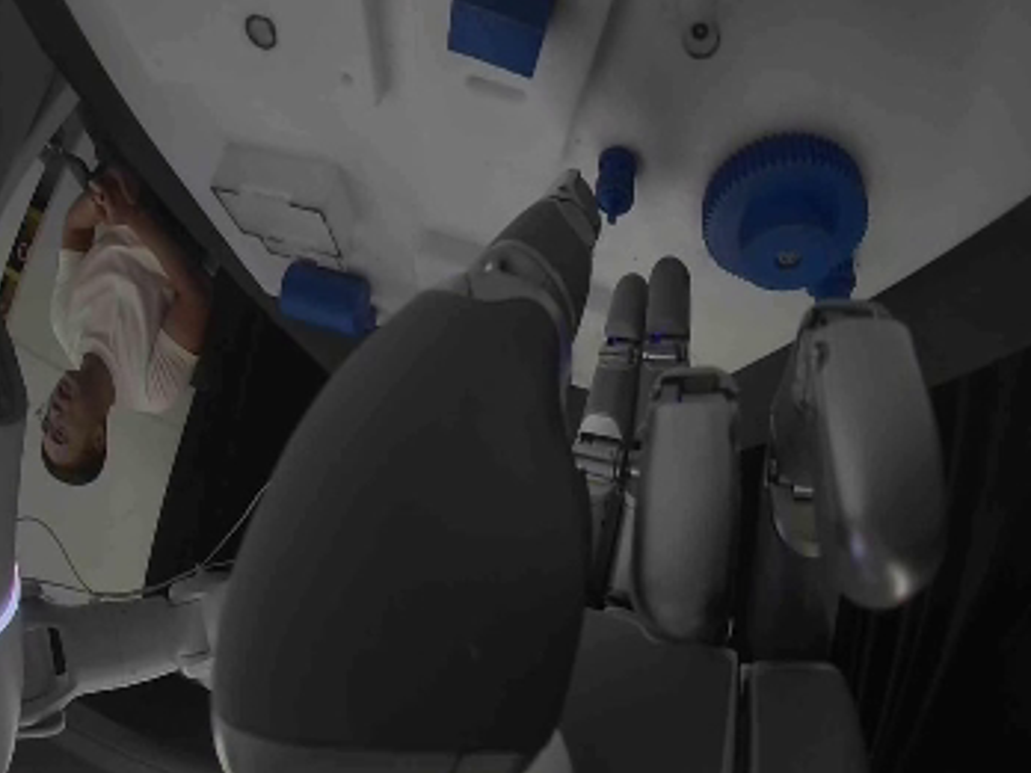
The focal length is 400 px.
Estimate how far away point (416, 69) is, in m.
0.117
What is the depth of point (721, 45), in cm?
9.0
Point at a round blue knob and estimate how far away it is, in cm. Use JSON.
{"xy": [780, 208], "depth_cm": 11.1}
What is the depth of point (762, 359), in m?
0.231
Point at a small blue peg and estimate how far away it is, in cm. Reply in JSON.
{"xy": [614, 182], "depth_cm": 12.9}
